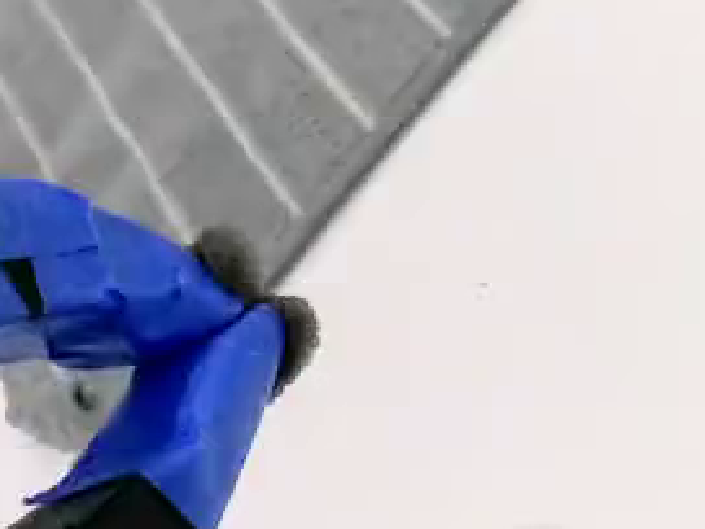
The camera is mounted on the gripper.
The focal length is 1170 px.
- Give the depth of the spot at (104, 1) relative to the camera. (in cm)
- Close to 30.2 cm.
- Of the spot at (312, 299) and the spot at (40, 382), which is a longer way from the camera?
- The farther one is the spot at (40, 382).
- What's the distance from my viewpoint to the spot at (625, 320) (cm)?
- The depth is 20.0 cm.
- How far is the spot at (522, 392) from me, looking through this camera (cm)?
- That's 20.9 cm.
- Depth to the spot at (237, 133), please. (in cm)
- Close to 26.3 cm.
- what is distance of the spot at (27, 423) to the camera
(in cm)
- Roughly 28.2 cm from the viewpoint.
